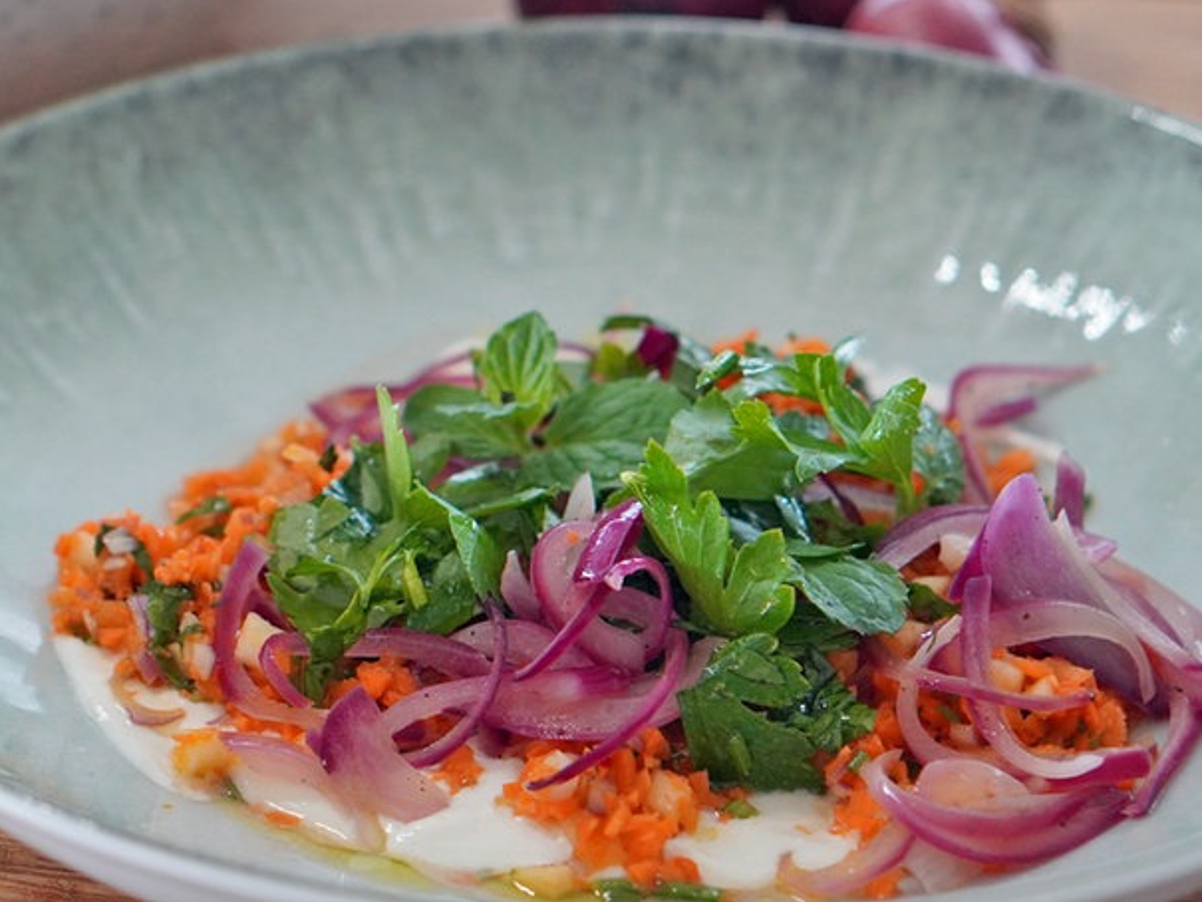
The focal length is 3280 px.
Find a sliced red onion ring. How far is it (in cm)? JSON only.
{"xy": [994, 813], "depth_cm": 45.5}
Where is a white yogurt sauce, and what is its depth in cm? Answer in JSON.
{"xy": [467, 809], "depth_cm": 47.0}
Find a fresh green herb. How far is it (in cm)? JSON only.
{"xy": [688, 493], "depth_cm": 48.1}
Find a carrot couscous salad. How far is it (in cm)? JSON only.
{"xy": [652, 628], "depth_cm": 47.9}
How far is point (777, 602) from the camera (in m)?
0.471
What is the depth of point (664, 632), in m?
0.479
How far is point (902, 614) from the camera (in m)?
0.479
